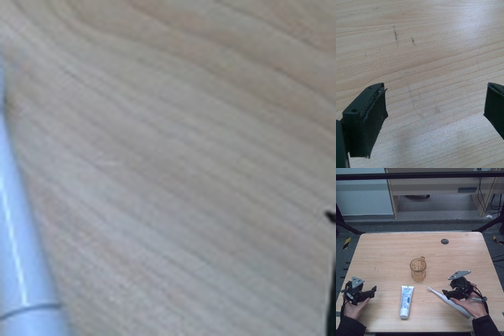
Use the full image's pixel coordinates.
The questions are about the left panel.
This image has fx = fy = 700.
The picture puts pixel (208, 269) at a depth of 185mm.
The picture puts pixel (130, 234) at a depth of 187mm.
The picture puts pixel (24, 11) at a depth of 211mm.
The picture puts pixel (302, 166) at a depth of 200mm.
